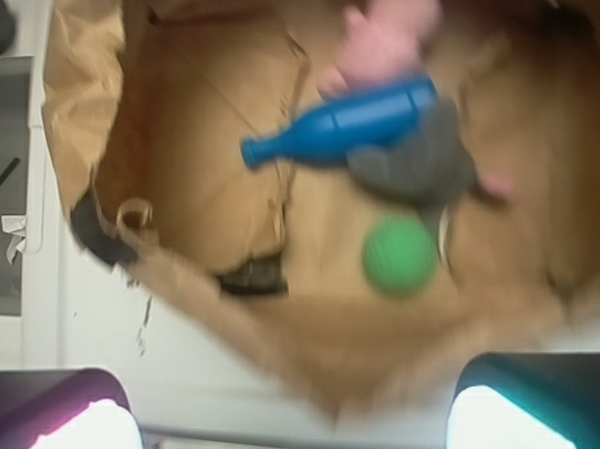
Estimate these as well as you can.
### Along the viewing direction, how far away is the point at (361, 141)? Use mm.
255

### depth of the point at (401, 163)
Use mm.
252

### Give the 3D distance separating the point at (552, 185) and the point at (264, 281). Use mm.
181

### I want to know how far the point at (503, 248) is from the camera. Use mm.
257

